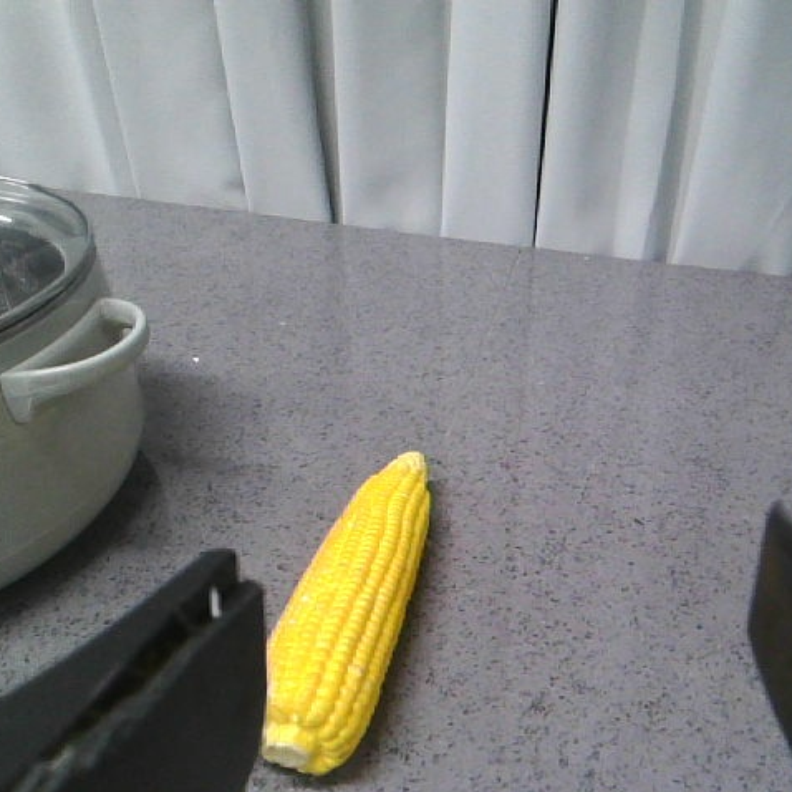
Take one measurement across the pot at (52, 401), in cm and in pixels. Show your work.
Real size ≈ 18.8 cm
Opposite edges: (55, 196), (55, 550)
Apparent size = 550 − 196 = 354 px
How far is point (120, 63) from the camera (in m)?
0.760
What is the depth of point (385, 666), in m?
0.343
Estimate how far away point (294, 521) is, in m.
0.446
